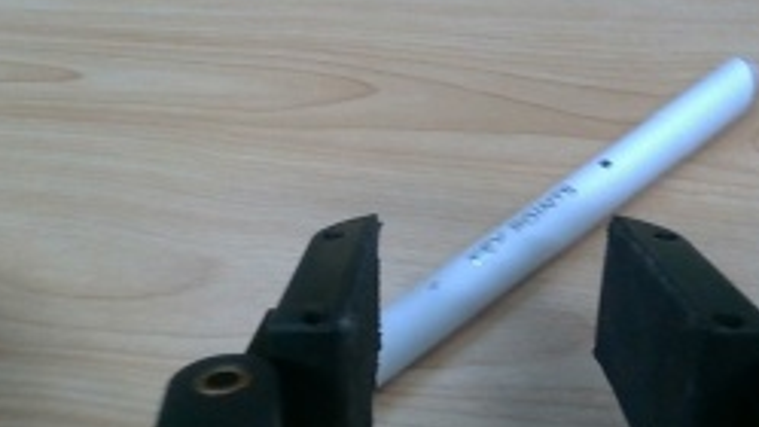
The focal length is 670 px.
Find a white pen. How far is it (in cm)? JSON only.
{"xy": [553, 221], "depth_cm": 14.4}
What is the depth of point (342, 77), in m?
0.191
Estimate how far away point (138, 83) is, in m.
0.202
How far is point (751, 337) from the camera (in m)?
0.072
